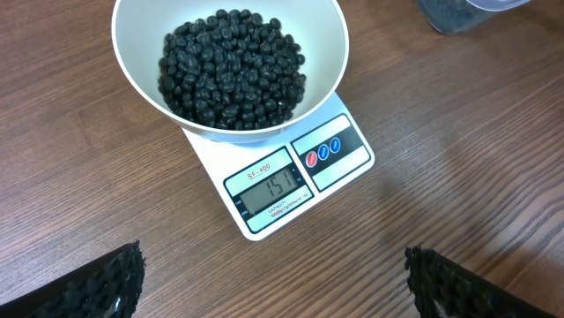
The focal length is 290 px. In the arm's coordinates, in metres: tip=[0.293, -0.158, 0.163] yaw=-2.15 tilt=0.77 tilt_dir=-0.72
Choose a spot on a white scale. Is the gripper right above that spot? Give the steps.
White scale: pixel (275, 175)
Spot straight below the gripper: (256, 253)
Offset right in the image ≈ 0.015 m
Offset up in the image ≈ 0.068 m
Image right, in the arm's axes = (cos(yaw), sin(yaw)) = (cos(-2.15), sin(-2.15)) = (-0.547, -0.837)
Image up, in the arm's axes = (-sin(yaw), cos(yaw)) = (0.837, -0.547)
Move = offset right × image right + offset up × image up = 0.015 × (-0.547, -0.837) + 0.068 × (0.837, -0.547) = (0.049, -0.050) m
Goal = tip + move = (0.293, -0.158) + (0.049, -0.050) = (0.342, -0.208) m
Length of the move = √(0.049² + (-0.050)²) = 0.070 m
Lined up (within 0.02 m)? 0.070 ≥ 0.02, so no
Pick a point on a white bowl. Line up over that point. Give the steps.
White bowl: pixel (145, 18)
Spot straight below the gripper: (256, 253)
Offset right in the image ≈ -0.097 m
Offset up in the image ≈ 0.173 m
Image right, in the arm's axes = (cos(yaw), sin(yaw)) = (cos(-2.15), sin(-2.15)) = (-0.547, -0.837)
Image up, in the arm's axes = (-sin(yaw), cos(yaw)) = (0.837, -0.547)
Move = offset right × image right + offset up × image up = -0.097 × (-0.547, -0.837) + 0.173 × (0.837, -0.547) = (0.198, -0.013) m
Goal = tip + move = (0.293, -0.158) + (0.198, -0.013) = (0.491, -0.171) m
Length of the move = √(0.198² + (-0.013)²) = 0.198 m
Lined up to begin with (within 0.02 m)? 0.198 ≥ 0.02, so no
